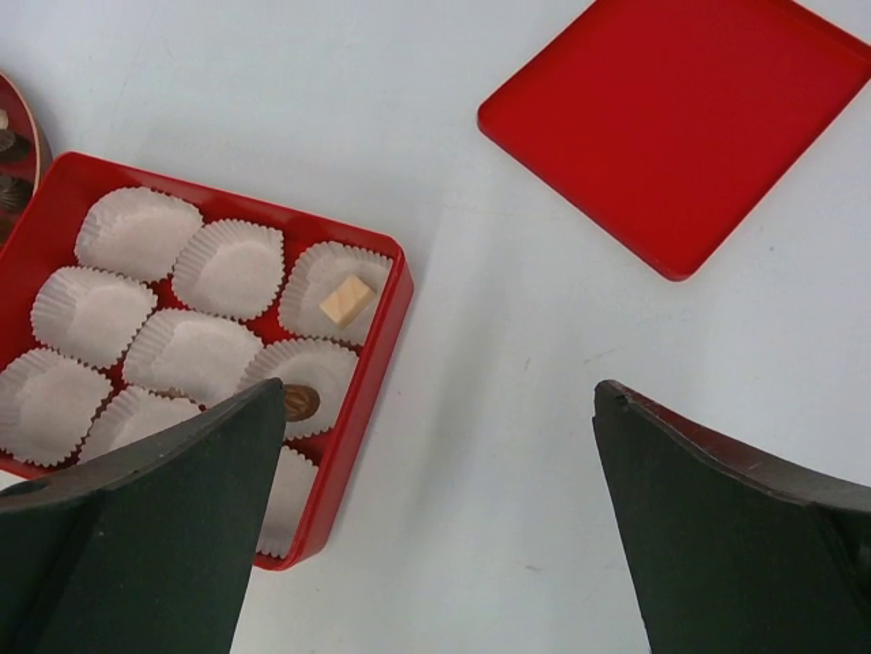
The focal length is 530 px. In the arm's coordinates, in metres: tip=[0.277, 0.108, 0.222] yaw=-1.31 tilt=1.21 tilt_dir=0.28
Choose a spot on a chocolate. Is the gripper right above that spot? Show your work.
Chocolate: pixel (301, 398)
Where the gripper would land: (464, 457)
Error right in the image ~ -0.104 m
Error up in the image ~ 0.036 m
Image right, in the arm's axes = (cos(yaw), sin(yaw)) = (cos(-1.31), sin(-1.31)) = (0.258, -0.966)
Image up, in the arm's axes = (-sin(yaw), cos(yaw)) = (0.966, 0.258)
Move = error right * image right + error up * image up = -0.104 * (0.258, -0.966) + 0.036 * (0.966, 0.258) = (0.008, 0.110) m
Target = tip + move = (0.277, 0.108) + (0.008, 0.110) = (0.285, 0.218) m
Distance to move = sqrt(0.008**2 + 0.110**2) = 0.110 m
Lined up (within 0.02 m)? 0.110 >= 0.02, so no
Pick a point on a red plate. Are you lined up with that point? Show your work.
Red plate: pixel (663, 112)
Where the gripper would land: (464, 457)
Error right in the image ~ 0.156 m
Error up in the image ~ 0.249 m
Image right, in the arm's axes = (cos(yaw), sin(yaw)) = (cos(-1.31), sin(-1.31)) = (0.258, -0.966)
Image up, in the arm's axes = (-sin(yaw), cos(yaw)) = (0.966, 0.258)
Move = error right * image right + error up * image up = 0.156 * (0.258, -0.966) + 0.249 * (0.966, 0.258) = (0.281, -0.086) m
Target = tip + move = (0.277, 0.108) + (0.281, -0.086) = (0.558, 0.022) m
Distance to move = sqrt(0.281**2 + (-0.086)**2) = 0.294 m
Lined up (within 0.02 m)? 0.294 >= 0.02, so no
